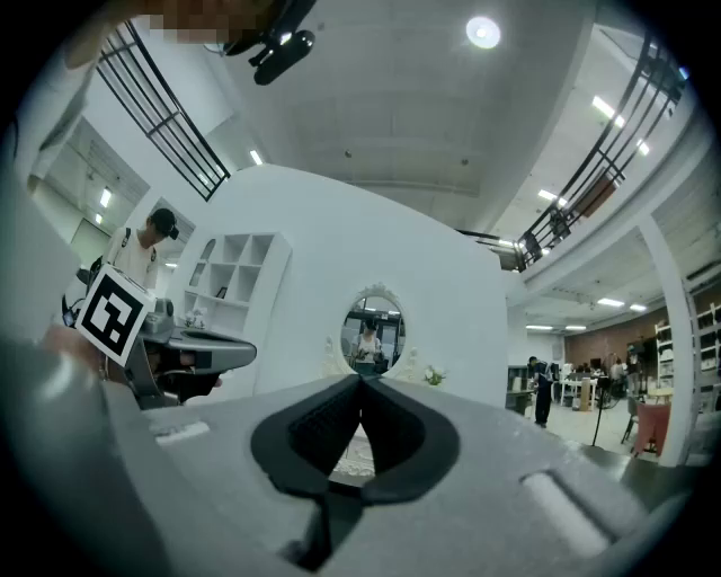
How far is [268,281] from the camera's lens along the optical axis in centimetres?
127.4

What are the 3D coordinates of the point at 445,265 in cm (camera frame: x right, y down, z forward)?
(68.9, -17.8, 131.4)

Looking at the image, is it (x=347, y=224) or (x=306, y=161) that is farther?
(x=306, y=161)

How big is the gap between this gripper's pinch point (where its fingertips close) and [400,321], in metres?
1.166

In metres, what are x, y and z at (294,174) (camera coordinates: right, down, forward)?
(-0.945, -1.587, 2.044)

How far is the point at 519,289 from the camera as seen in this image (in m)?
2.915

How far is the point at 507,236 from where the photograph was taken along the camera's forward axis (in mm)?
4273

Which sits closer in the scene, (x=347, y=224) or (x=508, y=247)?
(x=347, y=224)

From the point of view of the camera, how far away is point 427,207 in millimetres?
4906

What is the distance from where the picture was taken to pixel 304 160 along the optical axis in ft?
14.079

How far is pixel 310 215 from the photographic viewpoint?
65.34 inches

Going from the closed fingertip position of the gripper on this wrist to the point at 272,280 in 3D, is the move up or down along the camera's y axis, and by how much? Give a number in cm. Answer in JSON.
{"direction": "up", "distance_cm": 11.0}

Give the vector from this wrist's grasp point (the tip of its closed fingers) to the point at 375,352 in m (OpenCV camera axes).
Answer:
(0.104, 0.407, 1.045)

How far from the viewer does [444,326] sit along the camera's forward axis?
1135 millimetres

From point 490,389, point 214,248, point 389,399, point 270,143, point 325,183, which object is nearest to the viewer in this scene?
point 389,399

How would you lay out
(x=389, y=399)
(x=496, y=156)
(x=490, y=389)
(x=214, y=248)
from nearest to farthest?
(x=389, y=399), (x=490, y=389), (x=214, y=248), (x=496, y=156)

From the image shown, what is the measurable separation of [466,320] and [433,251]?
62.3cm

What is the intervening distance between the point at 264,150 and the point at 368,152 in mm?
3157

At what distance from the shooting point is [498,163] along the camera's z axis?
3.001 meters

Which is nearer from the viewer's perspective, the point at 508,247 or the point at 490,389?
the point at 490,389

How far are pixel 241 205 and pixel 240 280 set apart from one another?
1357mm

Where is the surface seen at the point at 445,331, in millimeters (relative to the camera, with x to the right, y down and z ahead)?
(595, 321, 1119)

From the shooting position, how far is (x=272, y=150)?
3.948 meters

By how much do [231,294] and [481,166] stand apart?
5.652 metres

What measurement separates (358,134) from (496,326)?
494.1 centimetres

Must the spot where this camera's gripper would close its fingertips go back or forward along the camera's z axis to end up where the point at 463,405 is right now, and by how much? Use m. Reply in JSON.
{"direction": "back", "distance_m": 0.045}

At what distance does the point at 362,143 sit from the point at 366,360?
4959mm
